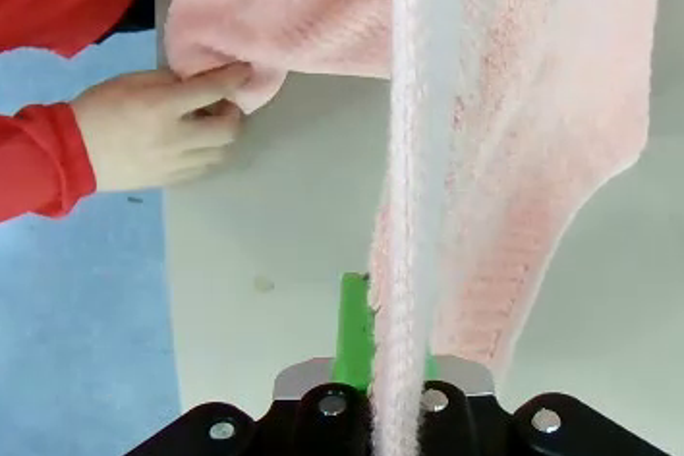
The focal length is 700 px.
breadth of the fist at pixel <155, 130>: 9.0 cm
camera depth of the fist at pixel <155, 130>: 51.3 cm
